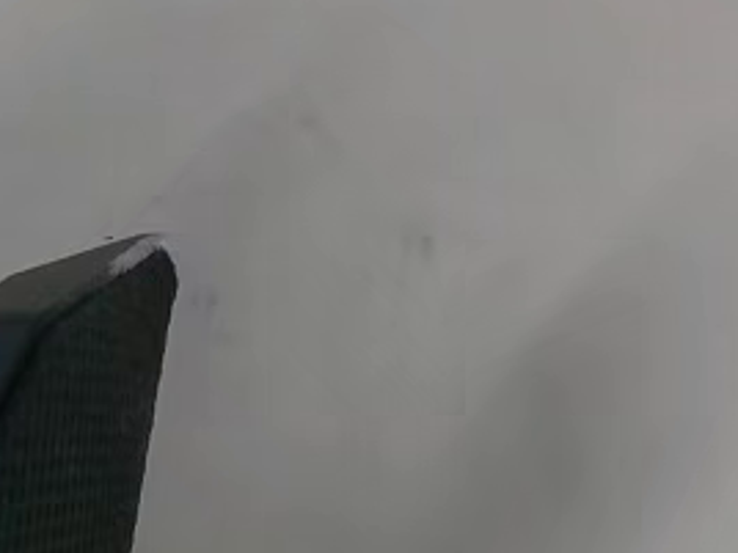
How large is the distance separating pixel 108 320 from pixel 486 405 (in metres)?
0.081

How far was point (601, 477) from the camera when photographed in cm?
15.5

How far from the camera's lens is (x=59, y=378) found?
76 mm

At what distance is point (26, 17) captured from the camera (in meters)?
0.155

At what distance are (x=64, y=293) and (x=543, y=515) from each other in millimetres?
92

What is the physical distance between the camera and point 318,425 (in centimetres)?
15.0

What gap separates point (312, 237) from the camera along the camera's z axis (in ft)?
0.513

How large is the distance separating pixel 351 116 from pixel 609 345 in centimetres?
5.2

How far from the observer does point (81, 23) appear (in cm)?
15.6

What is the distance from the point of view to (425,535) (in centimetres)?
14.9

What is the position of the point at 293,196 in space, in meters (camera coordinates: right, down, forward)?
(-0.011, -0.012, 0.157)

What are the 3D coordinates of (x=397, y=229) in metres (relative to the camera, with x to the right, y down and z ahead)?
(0.004, -0.007, 0.159)

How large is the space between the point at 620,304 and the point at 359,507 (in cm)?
5.0

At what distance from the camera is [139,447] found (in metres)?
0.096

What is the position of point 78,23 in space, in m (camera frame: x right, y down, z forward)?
(-0.042, -0.036, 0.156)

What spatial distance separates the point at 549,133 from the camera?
16.7 centimetres
